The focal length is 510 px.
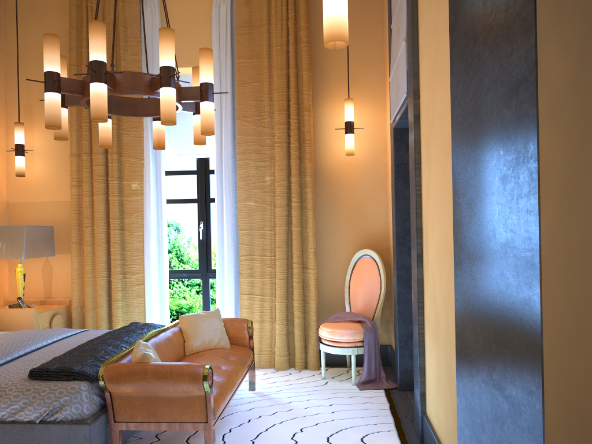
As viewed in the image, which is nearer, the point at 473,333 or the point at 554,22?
the point at 554,22

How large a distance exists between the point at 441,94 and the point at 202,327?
2.55 m

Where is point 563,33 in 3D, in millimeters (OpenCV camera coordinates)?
(367, -273, 703)

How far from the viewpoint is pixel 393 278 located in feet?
14.3

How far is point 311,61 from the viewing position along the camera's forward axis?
5.07 metres

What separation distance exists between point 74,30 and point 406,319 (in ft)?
13.7

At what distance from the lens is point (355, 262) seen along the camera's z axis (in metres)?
4.92

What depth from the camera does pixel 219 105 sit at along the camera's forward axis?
5031mm

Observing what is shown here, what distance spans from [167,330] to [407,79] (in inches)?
98.3

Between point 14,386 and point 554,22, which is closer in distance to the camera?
point 554,22

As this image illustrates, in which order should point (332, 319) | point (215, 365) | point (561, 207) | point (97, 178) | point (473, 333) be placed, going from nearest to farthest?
1. point (561, 207)
2. point (473, 333)
3. point (215, 365)
4. point (332, 319)
5. point (97, 178)

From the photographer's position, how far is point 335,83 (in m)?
5.05

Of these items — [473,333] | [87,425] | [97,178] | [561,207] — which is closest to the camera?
[561,207]

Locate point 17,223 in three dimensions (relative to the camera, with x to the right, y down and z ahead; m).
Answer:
(-2.88, -0.10, 5.30)

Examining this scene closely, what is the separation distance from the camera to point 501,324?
99 cm

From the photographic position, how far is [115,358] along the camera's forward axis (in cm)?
299

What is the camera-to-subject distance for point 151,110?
3.54 metres

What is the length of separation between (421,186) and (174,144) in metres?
3.12

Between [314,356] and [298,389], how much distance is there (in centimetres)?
60

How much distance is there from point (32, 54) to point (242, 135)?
94.1 inches

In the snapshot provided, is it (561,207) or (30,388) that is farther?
(30,388)

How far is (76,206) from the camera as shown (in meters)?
5.06

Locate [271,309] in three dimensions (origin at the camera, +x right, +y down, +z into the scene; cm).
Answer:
(-24, 74, 497)
